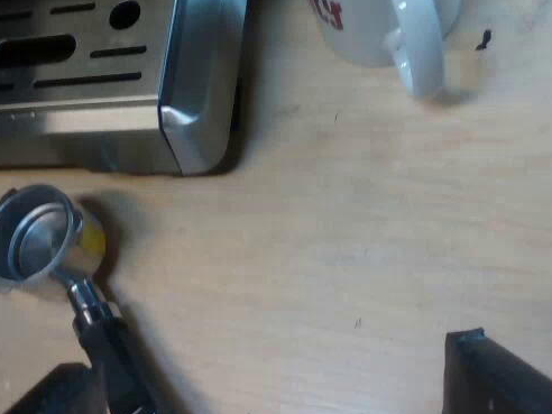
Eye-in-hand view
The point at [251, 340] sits 34.5 cm from the camera.
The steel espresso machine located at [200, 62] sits 35.6 cm from the camera.
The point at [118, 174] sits 40.7 cm from the camera.
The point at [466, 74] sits 36.9 cm from the camera.
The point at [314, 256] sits 35.3 cm from the camera.
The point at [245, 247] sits 36.6 cm from the camera.
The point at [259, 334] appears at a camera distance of 34.5 cm.
